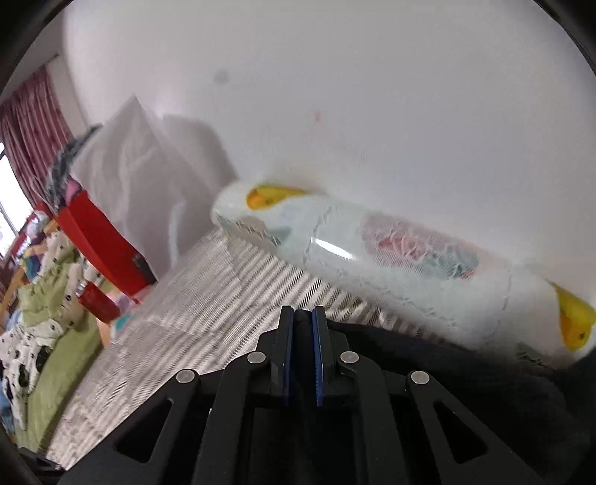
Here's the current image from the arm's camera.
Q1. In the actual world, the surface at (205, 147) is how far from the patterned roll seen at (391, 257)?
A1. 24.2cm.

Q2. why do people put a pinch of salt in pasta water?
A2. It seasons the pasta as it cooks.

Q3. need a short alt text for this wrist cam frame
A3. Gripper facing a rolled-up sheet by a white wall

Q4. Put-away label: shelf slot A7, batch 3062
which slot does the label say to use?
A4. Slot A7

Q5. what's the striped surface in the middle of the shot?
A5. Rumpled striped fabric, like bedding

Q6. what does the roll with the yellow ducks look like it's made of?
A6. It looks like glossy, flexible plastic sheeting.

